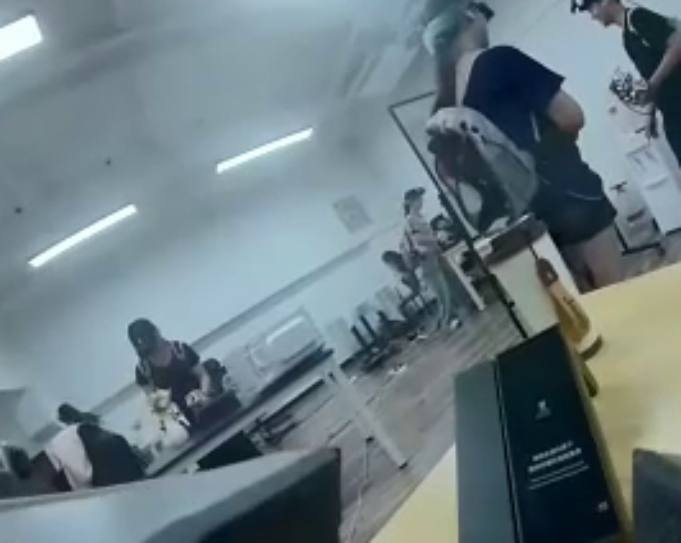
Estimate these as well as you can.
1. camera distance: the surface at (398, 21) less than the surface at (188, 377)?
Nope.
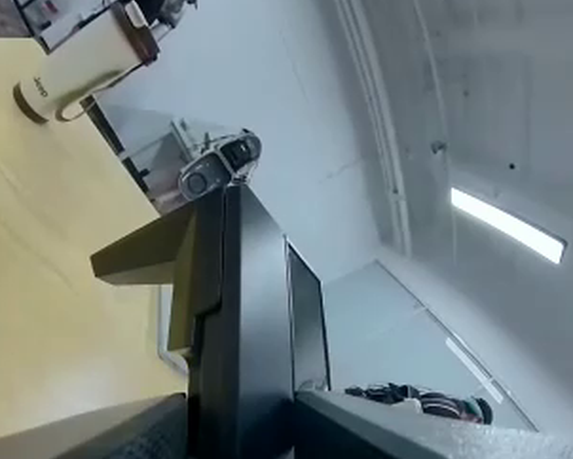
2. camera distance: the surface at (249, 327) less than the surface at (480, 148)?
Yep.
